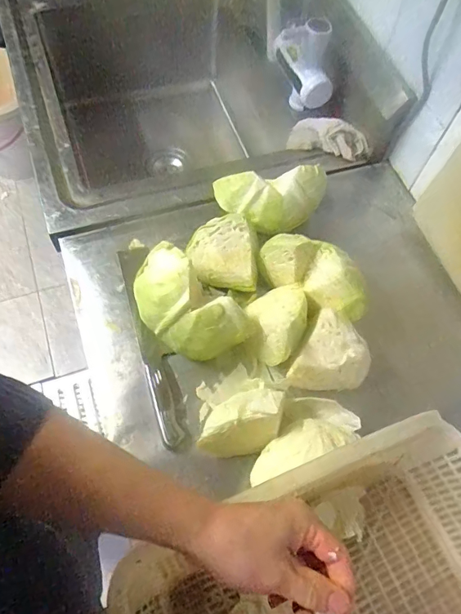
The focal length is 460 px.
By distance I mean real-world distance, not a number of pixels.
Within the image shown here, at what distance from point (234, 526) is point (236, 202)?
461 millimetres

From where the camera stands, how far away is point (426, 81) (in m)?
0.685

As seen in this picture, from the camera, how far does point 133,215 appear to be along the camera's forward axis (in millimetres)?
734

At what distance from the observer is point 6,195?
5.182 feet

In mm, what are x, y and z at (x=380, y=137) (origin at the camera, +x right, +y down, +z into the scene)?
(254, -287, 771)

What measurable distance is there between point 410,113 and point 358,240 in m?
0.213

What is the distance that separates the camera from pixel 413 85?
0.707 meters

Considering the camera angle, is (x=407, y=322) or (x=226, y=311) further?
(x=407, y=322)

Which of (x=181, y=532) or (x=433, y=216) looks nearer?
(x=181, y=532)

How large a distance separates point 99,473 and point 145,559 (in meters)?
0.132

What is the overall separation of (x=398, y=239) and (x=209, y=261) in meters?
0.322

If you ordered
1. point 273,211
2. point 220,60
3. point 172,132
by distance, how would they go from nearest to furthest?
point 273,211
point 220,60
point 172,132

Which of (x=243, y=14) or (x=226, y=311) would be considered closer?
(x=226, y=311)

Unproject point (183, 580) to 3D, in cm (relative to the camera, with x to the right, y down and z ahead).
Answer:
(-5.0, 29.4, 48.9)

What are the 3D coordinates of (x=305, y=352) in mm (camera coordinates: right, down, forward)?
(97, 59, 593)

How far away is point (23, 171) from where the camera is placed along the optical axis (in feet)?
5.167

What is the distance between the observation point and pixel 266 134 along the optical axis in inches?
50.24

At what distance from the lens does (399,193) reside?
0.762m

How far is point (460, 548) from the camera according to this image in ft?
1.731

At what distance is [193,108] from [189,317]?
0.918 metres

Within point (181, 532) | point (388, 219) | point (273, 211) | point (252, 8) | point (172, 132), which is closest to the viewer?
point (181, 532)

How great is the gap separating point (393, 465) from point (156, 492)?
34.4 cm

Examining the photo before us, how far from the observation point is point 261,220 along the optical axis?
0.668 meters
